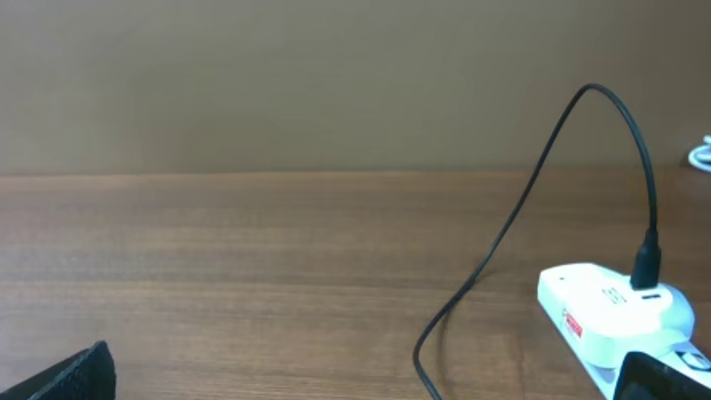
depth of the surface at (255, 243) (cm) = 49.9
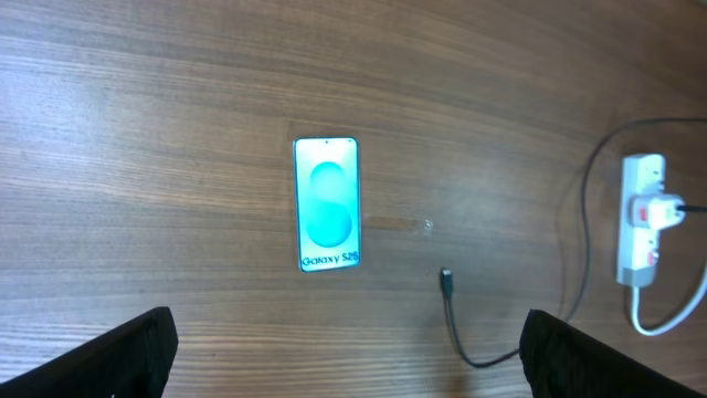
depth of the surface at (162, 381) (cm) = 8.8
